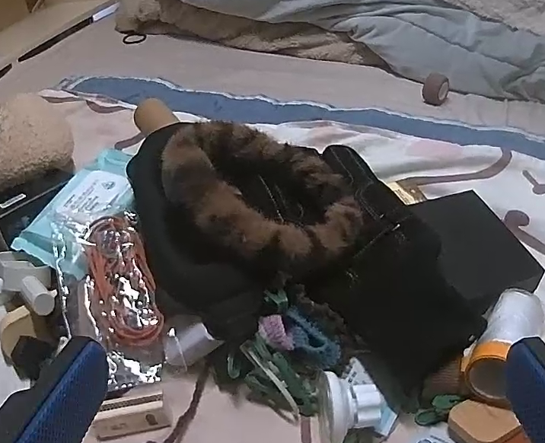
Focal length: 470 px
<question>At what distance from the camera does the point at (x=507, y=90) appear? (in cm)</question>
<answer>65.7</answer>
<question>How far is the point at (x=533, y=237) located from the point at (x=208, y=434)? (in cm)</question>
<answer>34.3</answer>
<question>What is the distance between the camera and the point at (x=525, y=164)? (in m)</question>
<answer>0.457</answer>
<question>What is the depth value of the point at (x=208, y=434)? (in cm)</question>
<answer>29.9</answer>
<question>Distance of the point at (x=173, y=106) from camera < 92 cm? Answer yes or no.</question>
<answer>Yes.</answer>
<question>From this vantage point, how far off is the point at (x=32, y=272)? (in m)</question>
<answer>0.367</answer>
